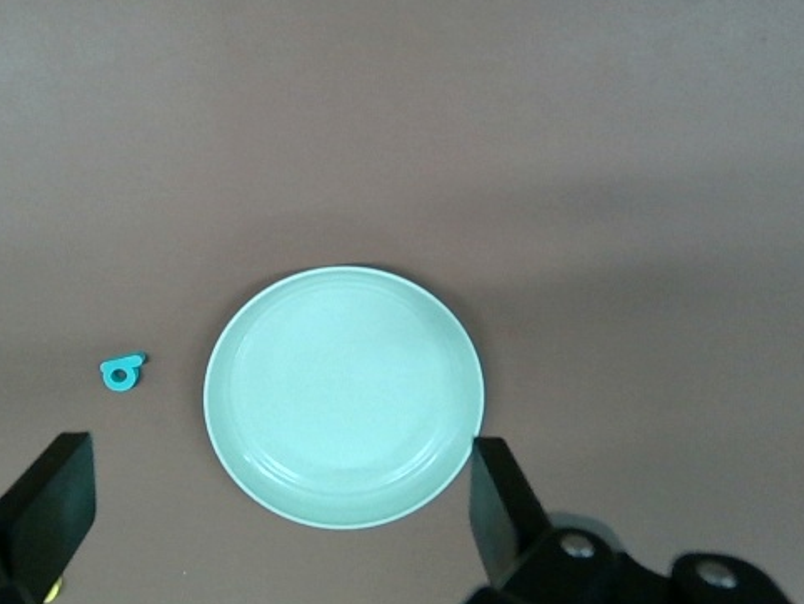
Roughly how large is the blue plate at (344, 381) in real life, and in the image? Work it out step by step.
Actual size: about 19.7 cm
Opposite edges: (204, 397), (482, 397)
Size in the image = 482 - 204 = 278 px
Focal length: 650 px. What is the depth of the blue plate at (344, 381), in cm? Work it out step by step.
Depth = focal length * actual size / size in the image = 650 * 19.7 / 278 = 46.1 cm
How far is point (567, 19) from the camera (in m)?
0.439
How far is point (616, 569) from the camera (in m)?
0.100
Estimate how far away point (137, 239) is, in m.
0.462
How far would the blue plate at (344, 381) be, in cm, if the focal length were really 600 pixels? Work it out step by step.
Depth = focal length * actual size / size in the image = 600 * 19.7 / 278 = 42.5 cm
